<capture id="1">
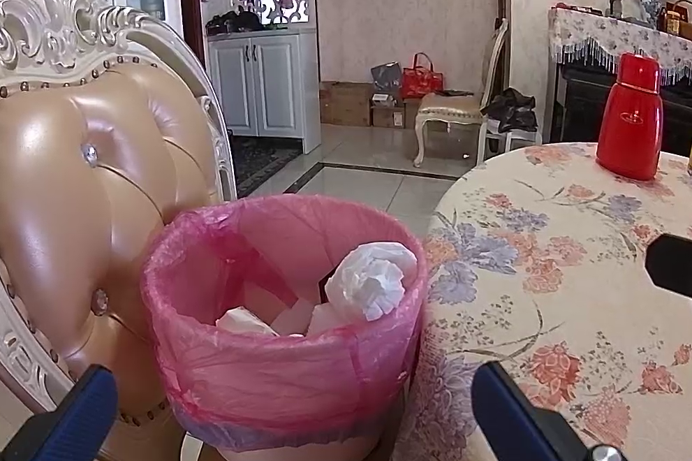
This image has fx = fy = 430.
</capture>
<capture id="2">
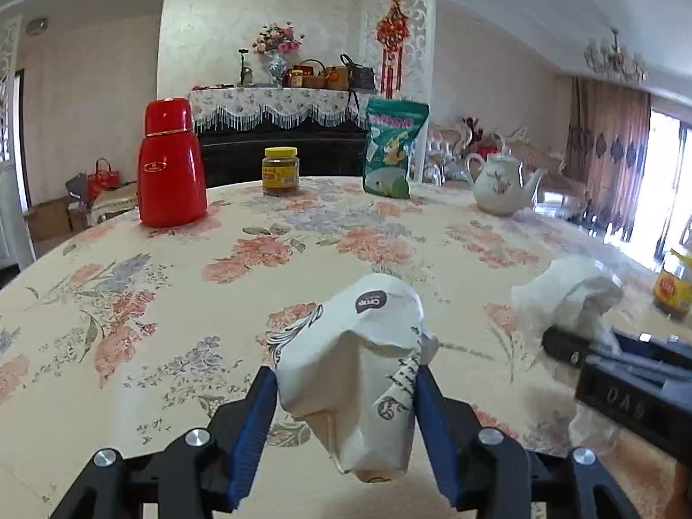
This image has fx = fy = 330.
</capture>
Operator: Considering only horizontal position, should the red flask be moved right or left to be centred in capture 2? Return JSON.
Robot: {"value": "right"}
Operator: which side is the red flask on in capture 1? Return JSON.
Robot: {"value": "right"}
